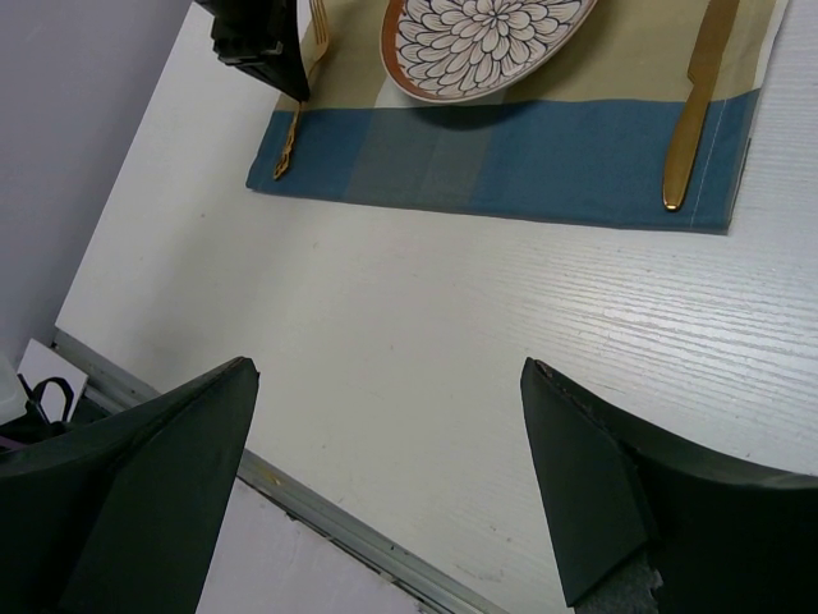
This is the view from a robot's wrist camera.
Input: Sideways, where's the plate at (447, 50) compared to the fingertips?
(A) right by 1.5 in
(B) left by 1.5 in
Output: A
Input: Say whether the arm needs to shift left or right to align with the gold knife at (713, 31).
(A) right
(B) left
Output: A
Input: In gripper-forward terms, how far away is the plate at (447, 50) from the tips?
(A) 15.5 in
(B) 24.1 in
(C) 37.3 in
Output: A
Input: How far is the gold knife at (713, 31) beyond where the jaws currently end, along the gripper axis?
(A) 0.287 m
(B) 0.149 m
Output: A
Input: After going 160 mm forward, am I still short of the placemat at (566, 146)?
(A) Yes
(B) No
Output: A
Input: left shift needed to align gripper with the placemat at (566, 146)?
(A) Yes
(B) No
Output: B
